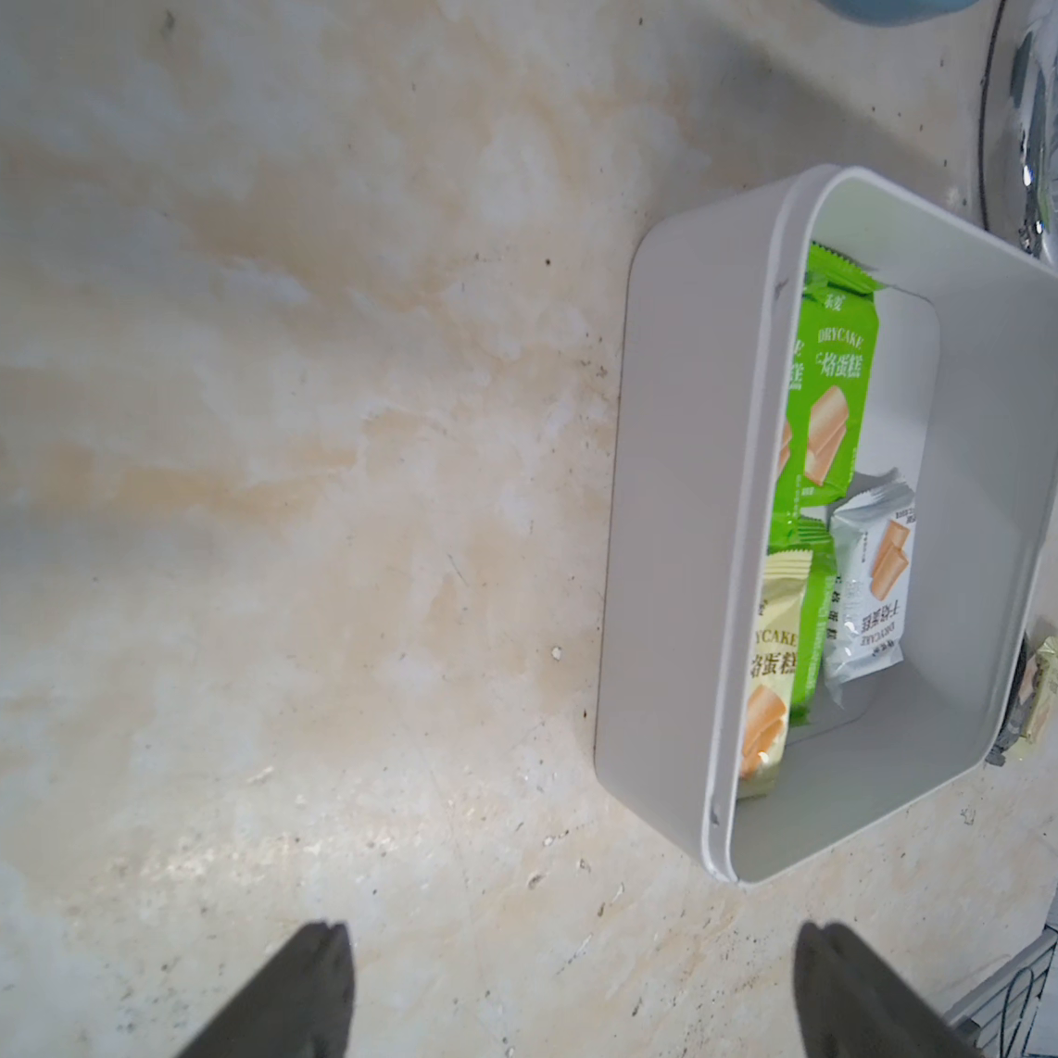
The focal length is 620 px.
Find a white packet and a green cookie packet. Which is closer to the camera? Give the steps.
White packet: at (877, 519), depth ≈ 25.2 cm
Green cookie packet: at (840, 326), depth ≈ 20.4 cm
Depths: 20.4 < 25.2
Closer to the camera: green cookie packet
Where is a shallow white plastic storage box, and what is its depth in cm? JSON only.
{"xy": [982, 349], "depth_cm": 25.1}
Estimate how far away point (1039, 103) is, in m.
0.255
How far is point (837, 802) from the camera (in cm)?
22.9
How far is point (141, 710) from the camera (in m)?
0.136
